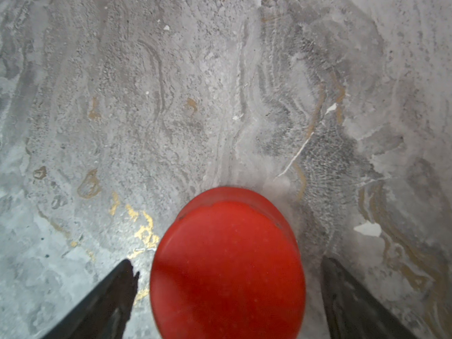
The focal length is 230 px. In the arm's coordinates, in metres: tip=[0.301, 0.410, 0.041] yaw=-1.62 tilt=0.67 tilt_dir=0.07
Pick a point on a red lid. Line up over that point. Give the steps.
Red lid: pixel (227, 270)
Going straight down, the gripper lands at: (231, 272)
Error right in the image ≈ -0.001 m
Error up in the image ≈ 0.003 m
Image right, in the arm's axes = (cos(yaw), sin(yaw)) = (cos(-1.62), sin(-1.62)) = (-0.049, -0.999)
Image up, in the arm's axes = (-sin(yaw), cos(yaw)) = (0.999, -0.049)
Move = error right · image right + error up · image up = -0.001 · (-0.049, -0.999) + 0.003 · (0.999, -0.049) = (0.003, 0.001) m
Target = tip + move = (0.301, 0.410) + (0.003, 0.001) = (0.304, 0.411) m
Length of the move = √(0.003² + 0.001²) = 0.003 m
Lined up to begin with (within 0.02 m)? 0.003 < 0.02, so yes
